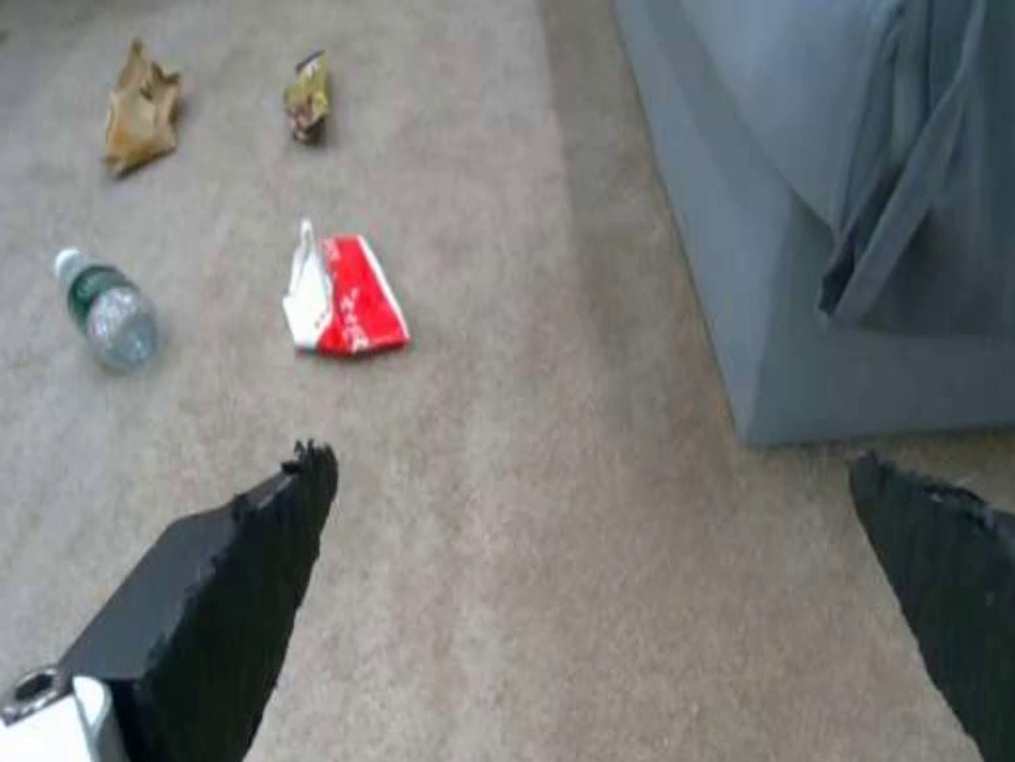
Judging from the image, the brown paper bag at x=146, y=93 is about 14.7 centimeters long.
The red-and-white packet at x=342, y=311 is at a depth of 61.9 centimeters.
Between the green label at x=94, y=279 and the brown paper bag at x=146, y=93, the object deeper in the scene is the brown paper bag.
